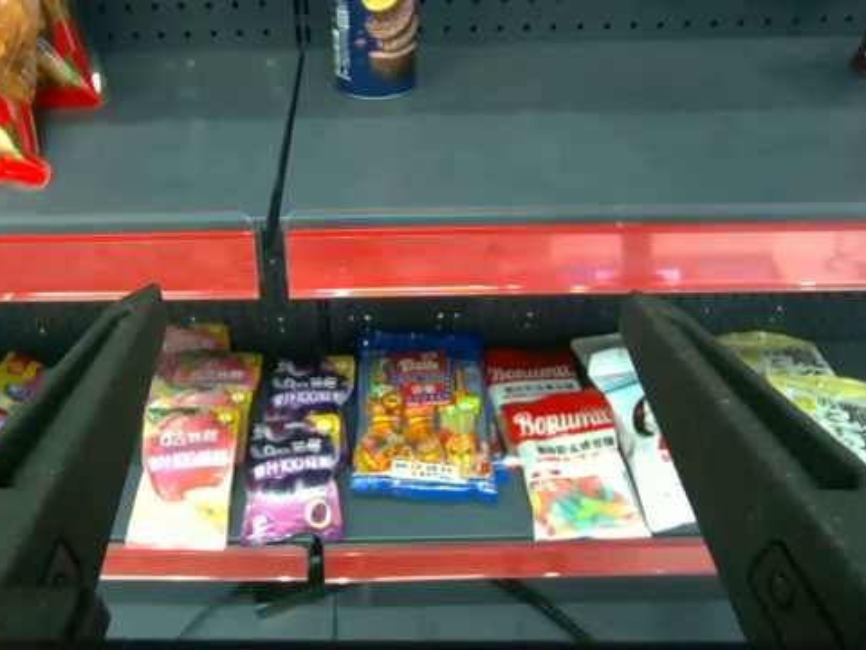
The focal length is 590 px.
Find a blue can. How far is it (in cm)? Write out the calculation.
Location: (359, 71)
Opposite edges: (334, 49), (415, 49)
Span in the image = 415 - 334 = 81 px
Actual span ≈ 6.2 cm
Distance = focal length * actual span / span in the image = 590 * 6.2 / 81 = 45.2 cm
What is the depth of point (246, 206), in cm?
35.3
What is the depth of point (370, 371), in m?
0.738
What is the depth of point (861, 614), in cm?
6.9
